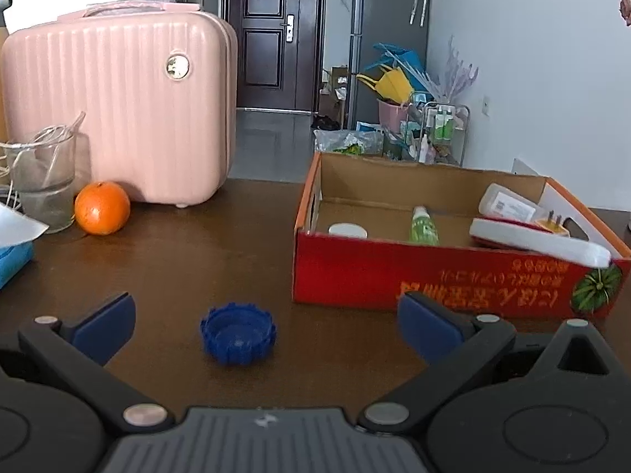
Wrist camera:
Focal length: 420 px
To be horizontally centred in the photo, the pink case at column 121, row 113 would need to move right.
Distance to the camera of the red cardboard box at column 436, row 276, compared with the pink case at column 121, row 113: closer.
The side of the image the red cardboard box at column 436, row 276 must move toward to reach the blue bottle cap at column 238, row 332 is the left.
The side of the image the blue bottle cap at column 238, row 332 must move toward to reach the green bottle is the right.
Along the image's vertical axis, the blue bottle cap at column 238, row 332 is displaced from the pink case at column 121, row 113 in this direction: down.
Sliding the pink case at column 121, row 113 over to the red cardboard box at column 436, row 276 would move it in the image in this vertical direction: down.
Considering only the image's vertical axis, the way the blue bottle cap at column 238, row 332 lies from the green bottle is down.
